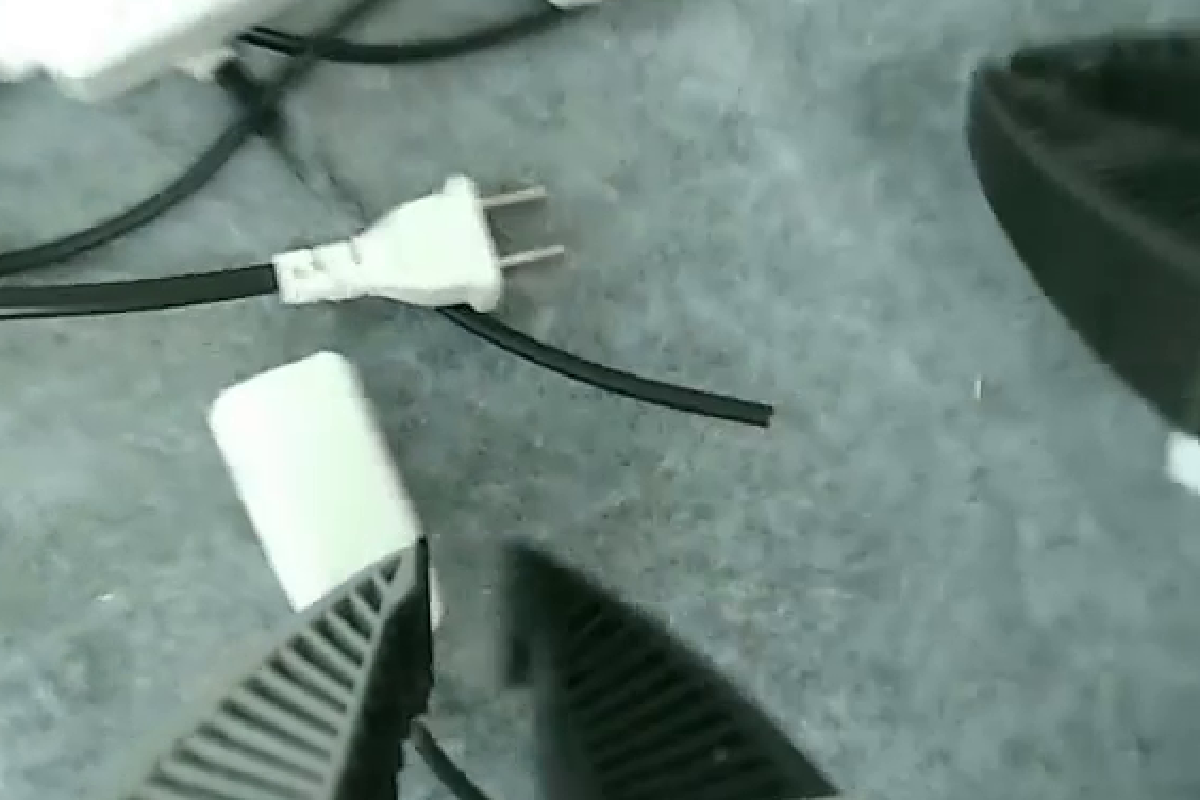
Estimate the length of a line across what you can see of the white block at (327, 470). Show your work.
Real size ≈ 2.7 cm
Edge pixels: (244, 507), (385, 446)
Size in pixels = √((385 - 244)² + (507 - 446)²) = 154 px
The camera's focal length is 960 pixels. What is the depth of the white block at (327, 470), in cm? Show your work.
Depth = focal length · real size / size in pixels = 960 · 2.7 / 154 = 16.8 cm
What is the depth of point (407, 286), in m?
0.177
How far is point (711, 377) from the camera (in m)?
0.195
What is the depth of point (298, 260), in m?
0.174
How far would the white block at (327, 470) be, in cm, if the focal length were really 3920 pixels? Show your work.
Depth = focal length · real size / size in pixels = 3920 · 2.7 / 154 = 68.7 cm
